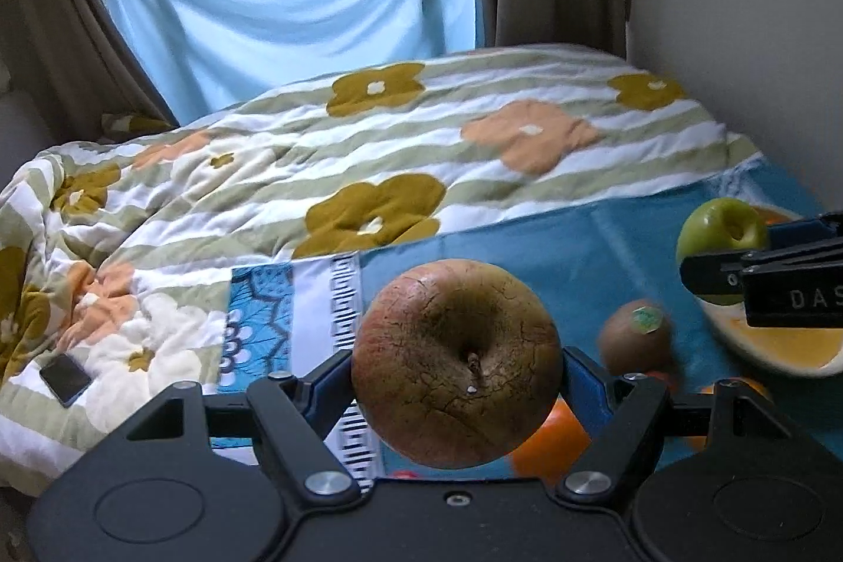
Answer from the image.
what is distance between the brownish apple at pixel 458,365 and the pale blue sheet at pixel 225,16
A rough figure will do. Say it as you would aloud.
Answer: One thousand six hundred one millimetres.
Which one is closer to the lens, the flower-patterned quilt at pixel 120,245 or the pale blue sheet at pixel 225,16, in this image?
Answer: The flower-patterned quilt.
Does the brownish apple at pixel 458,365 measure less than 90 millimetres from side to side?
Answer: Yes.
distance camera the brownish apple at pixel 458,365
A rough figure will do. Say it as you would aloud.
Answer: One hundred twenty-one millimetres.
